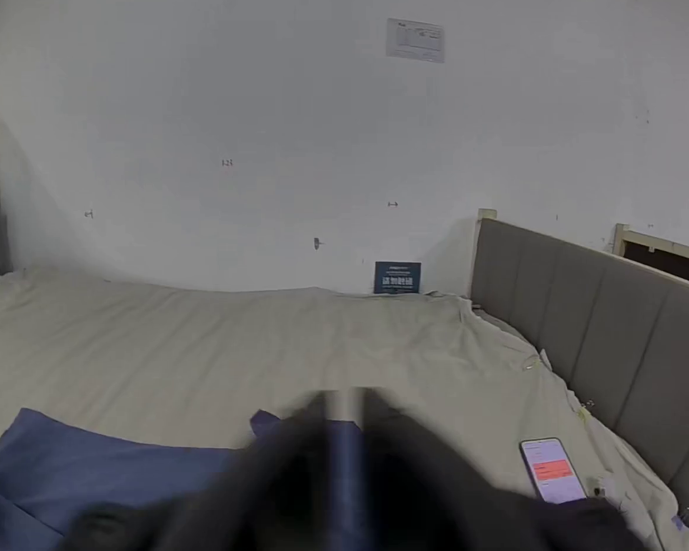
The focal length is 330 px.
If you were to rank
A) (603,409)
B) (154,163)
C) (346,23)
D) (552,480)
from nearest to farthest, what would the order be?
(552,480)
(603,409)
(346,23)
(154,163)

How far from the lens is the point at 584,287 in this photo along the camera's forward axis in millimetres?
566

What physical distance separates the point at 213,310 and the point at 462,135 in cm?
106.2

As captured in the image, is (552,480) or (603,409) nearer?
(552,480)

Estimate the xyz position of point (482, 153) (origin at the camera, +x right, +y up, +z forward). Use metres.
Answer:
(0.528, 0.460, 1.144)

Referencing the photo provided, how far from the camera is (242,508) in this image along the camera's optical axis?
0.174ft

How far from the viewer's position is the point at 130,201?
1115 millimetres

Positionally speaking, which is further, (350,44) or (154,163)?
(154,163)

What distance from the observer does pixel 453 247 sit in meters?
1.241

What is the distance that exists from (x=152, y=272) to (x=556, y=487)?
1.392m

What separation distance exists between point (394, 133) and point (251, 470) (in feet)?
3.924

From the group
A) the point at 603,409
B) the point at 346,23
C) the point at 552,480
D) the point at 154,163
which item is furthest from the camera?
the point at 154,163

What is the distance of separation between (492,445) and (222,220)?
1085mm

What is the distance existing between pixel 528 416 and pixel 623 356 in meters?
0.204

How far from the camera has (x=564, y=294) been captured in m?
0.631

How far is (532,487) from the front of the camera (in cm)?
38.1

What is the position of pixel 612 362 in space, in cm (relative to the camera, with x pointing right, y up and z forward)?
(47.7, -16.7, 46.1)

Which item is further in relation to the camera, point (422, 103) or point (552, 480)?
point (422, 103)

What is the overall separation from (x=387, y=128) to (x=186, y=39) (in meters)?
0.846

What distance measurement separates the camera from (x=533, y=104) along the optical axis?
109.2cm

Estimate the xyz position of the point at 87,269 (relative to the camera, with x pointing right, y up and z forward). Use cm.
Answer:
(-111.1, 0.4, 117.3)

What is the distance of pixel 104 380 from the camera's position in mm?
557

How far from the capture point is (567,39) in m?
1.003
